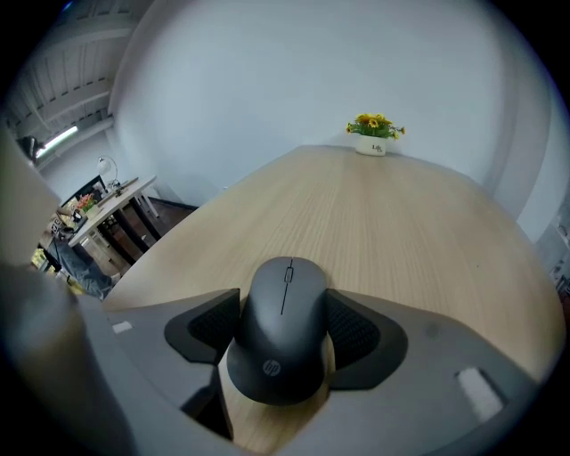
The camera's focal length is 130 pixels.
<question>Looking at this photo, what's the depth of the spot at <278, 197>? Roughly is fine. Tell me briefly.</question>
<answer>The spot at <278, 197> is at a depth of 0.25 m.</answer>
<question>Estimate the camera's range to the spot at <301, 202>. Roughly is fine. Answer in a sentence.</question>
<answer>Seen from the camera, the spot at <301, 202> lies at a depth of 0.22 m.</answer>
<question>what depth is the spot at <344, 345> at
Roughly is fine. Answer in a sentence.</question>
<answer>The camera is separated from the spot at <344, 345> by 0.06 m.</answer>
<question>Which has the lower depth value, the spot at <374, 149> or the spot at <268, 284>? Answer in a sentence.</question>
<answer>Checking the spot at <374, 149> against the spot at <268, 284>, the one with less depth is the spot at <268, 284>.</answer>
